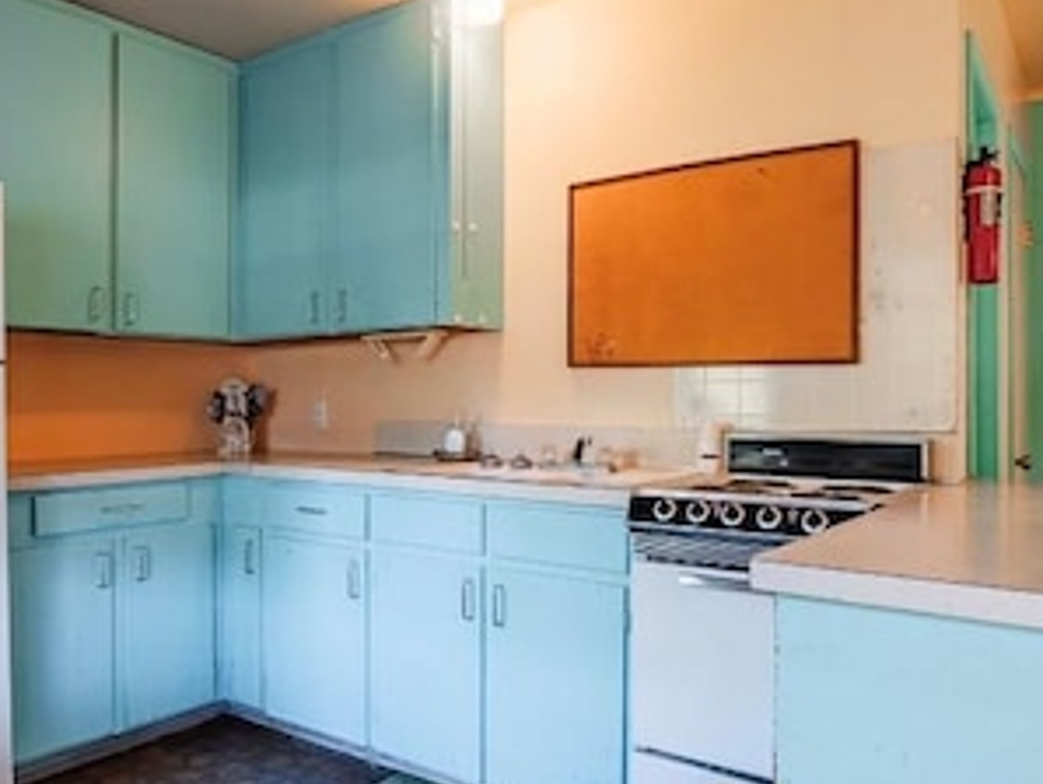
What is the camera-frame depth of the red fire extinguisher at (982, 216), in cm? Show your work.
Edges: (982, 146), (982, 285)
Real size across the view ≈ 36.9 cm
Apparent size = 285 − 146 = 139 px
Focal length ≈ 920 px
Depth = focal length × real size ÷ apparent size = 920 × 36.9 ÷ 139 = 244.2 cm
